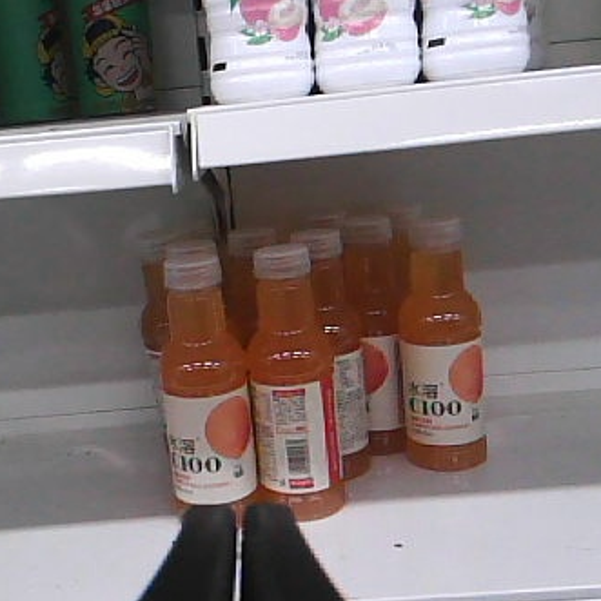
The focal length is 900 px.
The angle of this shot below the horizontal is 14°.
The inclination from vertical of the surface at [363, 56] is 2°.
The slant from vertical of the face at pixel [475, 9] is 5°.
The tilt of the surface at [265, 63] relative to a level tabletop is 87°.
